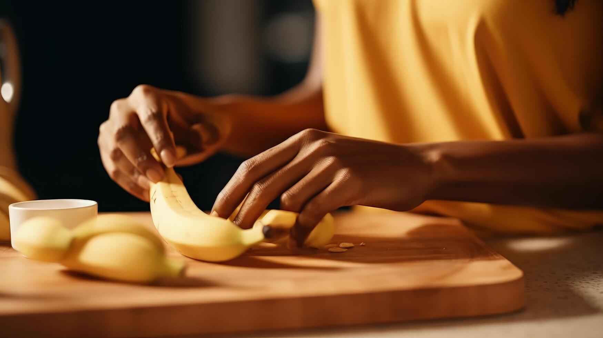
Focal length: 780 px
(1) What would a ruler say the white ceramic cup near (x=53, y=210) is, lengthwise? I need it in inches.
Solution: Approx. 2.8 in.
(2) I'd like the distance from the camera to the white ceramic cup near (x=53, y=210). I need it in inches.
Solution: Approx. 23.6 in.
